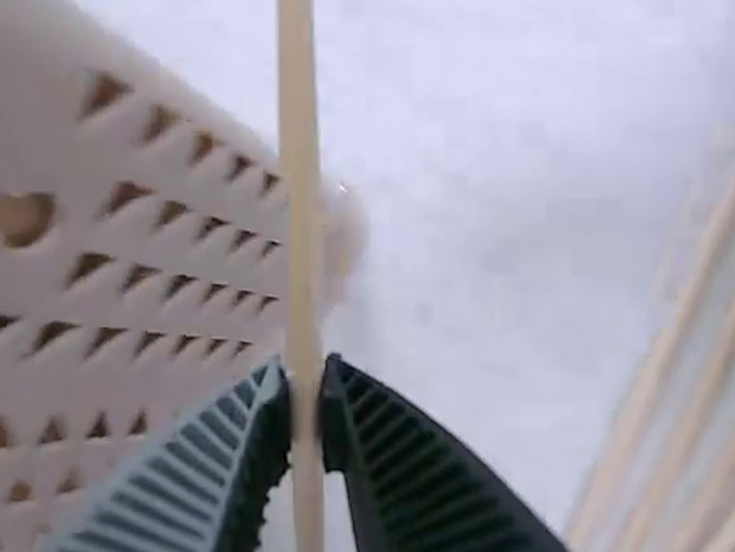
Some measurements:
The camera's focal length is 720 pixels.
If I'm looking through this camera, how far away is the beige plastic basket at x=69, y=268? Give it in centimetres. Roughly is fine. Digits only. 14
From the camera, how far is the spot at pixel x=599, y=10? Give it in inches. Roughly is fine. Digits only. 9
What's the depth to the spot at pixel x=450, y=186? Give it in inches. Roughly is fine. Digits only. 9
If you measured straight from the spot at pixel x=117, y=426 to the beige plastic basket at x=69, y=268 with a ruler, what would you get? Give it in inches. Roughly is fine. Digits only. 2
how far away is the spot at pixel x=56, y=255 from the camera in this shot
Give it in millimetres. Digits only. 133
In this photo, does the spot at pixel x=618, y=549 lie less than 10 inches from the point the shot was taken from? Yes.
